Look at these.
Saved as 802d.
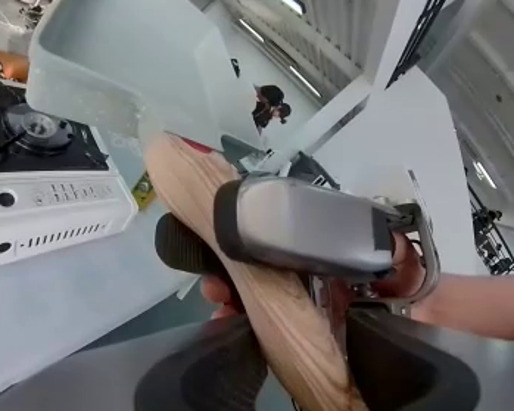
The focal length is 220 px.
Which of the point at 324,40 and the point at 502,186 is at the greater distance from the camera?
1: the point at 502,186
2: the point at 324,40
1

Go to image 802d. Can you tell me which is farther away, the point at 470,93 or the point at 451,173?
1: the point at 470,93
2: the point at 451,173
1

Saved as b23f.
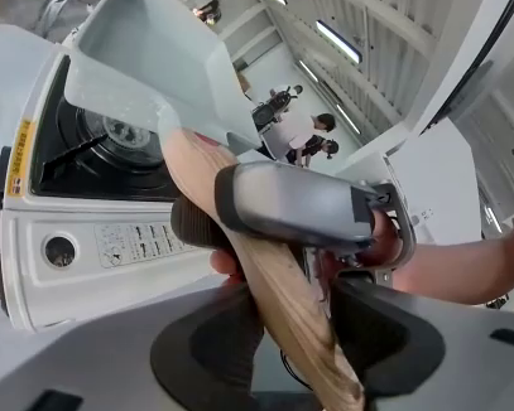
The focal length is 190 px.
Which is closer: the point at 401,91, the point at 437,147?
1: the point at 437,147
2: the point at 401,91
2

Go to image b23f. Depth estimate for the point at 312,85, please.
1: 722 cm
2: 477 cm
2

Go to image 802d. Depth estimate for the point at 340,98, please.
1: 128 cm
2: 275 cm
2

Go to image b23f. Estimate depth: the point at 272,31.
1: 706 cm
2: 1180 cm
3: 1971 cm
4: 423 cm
4

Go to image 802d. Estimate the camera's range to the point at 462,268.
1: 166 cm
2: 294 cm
2

